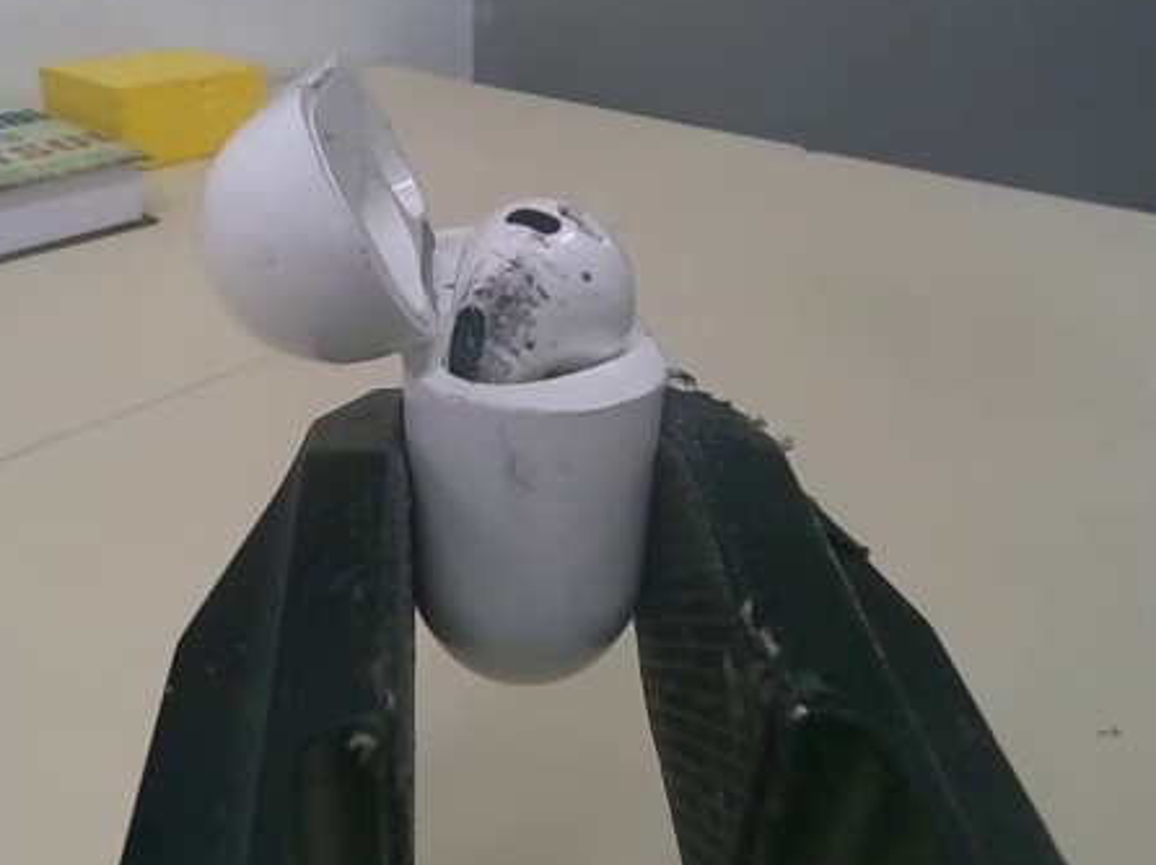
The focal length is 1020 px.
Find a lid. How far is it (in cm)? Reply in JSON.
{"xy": [291, 221], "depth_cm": 7.0}
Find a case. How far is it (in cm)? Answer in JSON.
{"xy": [517, 545], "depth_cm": 7.5}
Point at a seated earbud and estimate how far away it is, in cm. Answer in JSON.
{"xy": [535, 293], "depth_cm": 7.3}
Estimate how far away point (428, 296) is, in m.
0.074
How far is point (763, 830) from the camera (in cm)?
6.2
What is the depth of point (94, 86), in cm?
56.0
